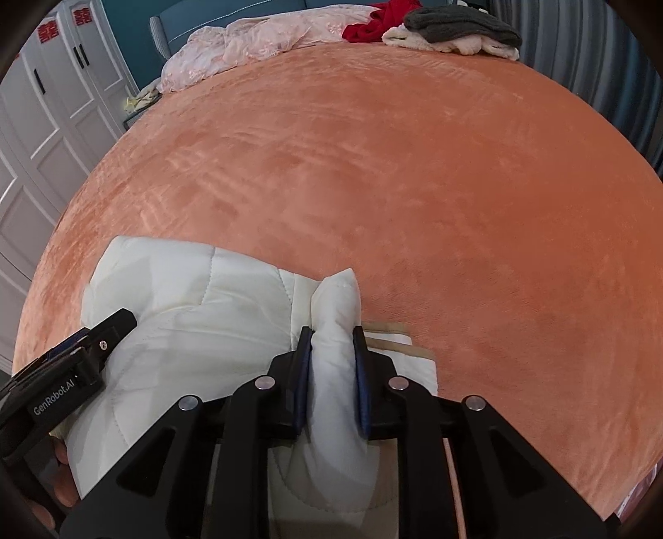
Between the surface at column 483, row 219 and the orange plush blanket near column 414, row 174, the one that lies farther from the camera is the orange plush blanket near column 414, row 174.
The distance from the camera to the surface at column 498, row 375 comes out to 12.1 cm.
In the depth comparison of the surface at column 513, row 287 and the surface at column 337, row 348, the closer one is the surface at column 337, row 348.
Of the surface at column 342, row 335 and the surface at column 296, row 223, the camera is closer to the surface at column 342, row 335.
